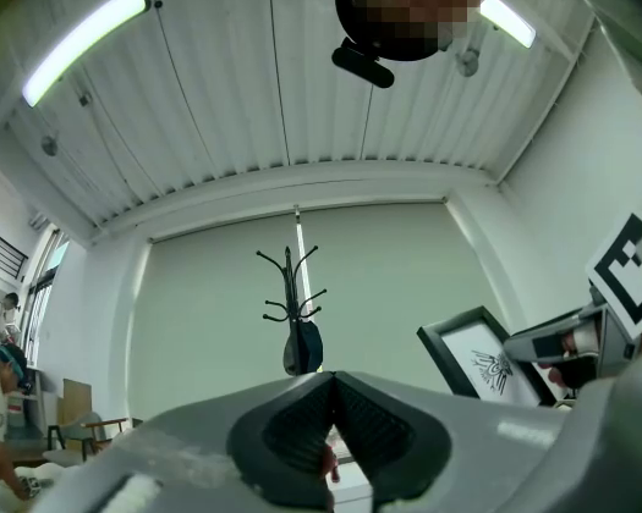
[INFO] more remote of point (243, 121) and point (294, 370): point (243, 121)
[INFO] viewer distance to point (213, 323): 125 centimetres
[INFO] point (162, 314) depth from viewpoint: 128 centimetres
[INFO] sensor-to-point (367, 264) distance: 149 centimetres
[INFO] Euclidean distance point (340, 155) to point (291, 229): 87 centimetres
